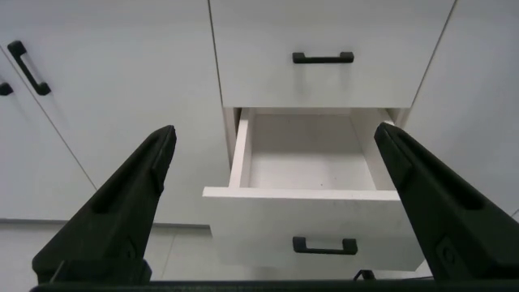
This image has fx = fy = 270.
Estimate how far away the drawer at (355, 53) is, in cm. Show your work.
True size ~ 36.4 cm
Opposite edges: (216, 53), (431, 53)
Size in pixels = 431 - 216 = 215 px
Depth = focal length * true size / size in pixels = 270 * 36.4 / 215 = 45.7 cm
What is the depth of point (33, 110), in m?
0.558
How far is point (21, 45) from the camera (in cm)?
46.6
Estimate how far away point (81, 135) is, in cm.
59.2
